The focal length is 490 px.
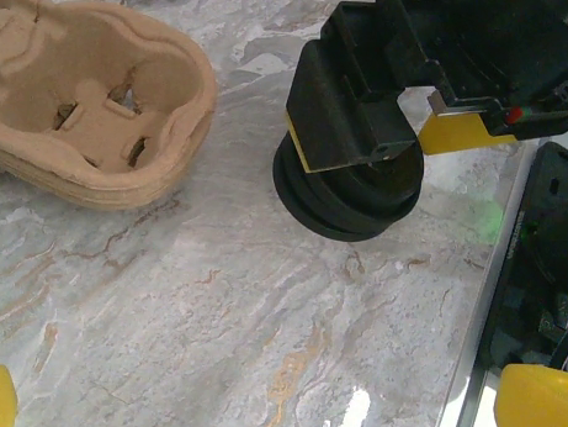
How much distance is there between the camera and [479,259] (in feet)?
1.09

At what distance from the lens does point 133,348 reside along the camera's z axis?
241 mm

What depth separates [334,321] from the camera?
28.1 centimetres

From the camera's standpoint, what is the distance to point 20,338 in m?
0.23

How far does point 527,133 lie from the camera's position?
0.23 metres

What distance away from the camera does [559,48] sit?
17.6 centimetres

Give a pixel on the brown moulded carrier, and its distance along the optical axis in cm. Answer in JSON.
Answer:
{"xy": [81, 111], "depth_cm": 26.6}

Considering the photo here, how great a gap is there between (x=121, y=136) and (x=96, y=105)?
25 mm

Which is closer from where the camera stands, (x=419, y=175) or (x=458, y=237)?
(x=419, y=175)

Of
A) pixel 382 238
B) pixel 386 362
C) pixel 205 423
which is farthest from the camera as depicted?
pixel 382 238

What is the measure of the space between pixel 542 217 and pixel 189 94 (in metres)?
0.25

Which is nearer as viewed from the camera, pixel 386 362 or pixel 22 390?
pixel 22 390

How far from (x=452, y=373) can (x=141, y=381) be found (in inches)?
6.96

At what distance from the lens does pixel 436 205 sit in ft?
1.12

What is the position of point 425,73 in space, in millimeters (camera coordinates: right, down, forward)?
(53, -53, 186)

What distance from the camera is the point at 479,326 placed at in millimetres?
308

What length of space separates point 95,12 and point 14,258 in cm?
13.7

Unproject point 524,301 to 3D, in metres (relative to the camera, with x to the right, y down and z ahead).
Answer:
(0.151, 0.056, 0.315)

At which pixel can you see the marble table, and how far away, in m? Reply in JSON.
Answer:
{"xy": [217, 321], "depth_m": 0.260}
